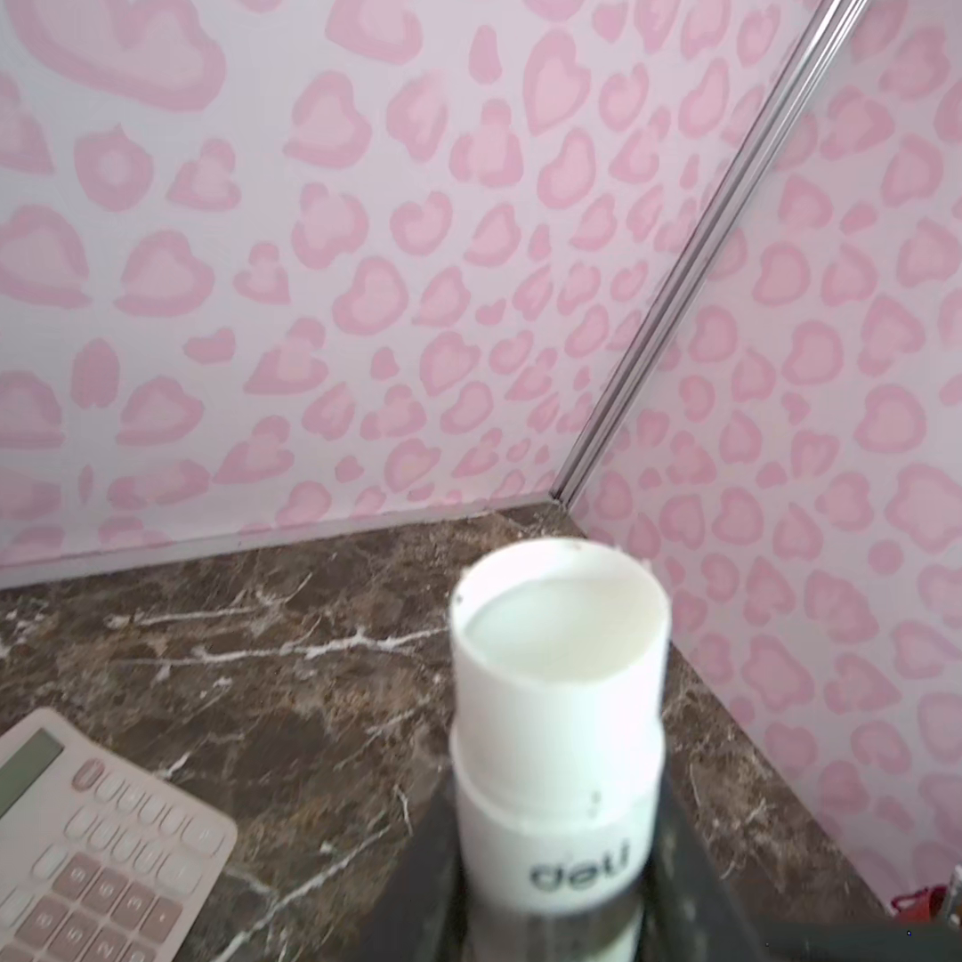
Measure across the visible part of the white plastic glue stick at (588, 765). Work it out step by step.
True span ~ 2.3 cm
Opposite edges: (453, 765), (663, 765)
Span in the image = 663 - 453 = 210 px
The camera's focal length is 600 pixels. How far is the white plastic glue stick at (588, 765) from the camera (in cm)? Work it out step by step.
Depth = focal length * true span / span in the image = 600 * 2.3 / 210 = 6.6 cm
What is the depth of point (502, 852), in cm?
6.5
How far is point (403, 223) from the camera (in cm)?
51.1
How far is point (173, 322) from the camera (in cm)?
44.7
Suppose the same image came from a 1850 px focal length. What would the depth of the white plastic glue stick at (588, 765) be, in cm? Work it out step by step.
Depth = focal length * true span / span in the image = 1850 * 2.3 / 210 = 20.3 cm
